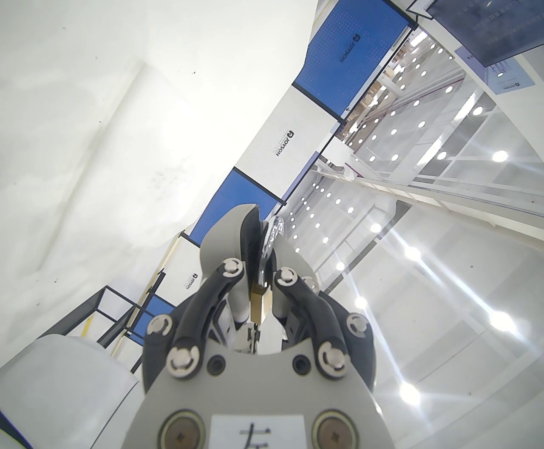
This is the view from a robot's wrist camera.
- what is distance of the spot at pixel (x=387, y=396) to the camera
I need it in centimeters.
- About 519.3 cm.
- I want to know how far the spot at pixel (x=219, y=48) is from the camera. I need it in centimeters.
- Roughly 19.0 cm.
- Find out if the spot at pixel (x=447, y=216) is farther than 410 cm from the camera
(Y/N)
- Y
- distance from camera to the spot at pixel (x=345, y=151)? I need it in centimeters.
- Looks like 833.6 cm.
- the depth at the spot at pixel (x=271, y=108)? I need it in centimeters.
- That's 55.7 cm.
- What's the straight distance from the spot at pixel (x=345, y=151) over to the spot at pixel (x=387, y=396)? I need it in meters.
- About 8.364 m apart.
